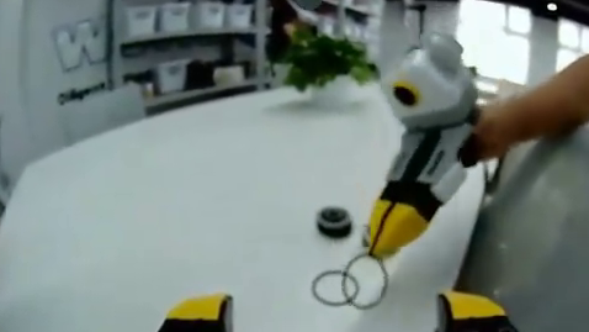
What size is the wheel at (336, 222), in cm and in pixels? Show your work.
True size ≈ 4.0 cm
Edge pixels: (317, 222), (351, 222)
Apparent size = 351 − 317 = 34 px
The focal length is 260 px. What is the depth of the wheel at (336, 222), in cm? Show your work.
Distance from the camera = focal length × true size ÷ apparent size = 260 × 4.0 ÷ 34 = 30.6 cm
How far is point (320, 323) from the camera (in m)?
0.199
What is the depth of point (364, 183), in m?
0.434
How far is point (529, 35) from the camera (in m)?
3.256
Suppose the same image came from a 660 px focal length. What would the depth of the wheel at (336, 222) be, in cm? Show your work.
Distance from the camera = focal length × true size ÷ apparent size = 660 × 4.0 ÷ 34 = 77.6 cm
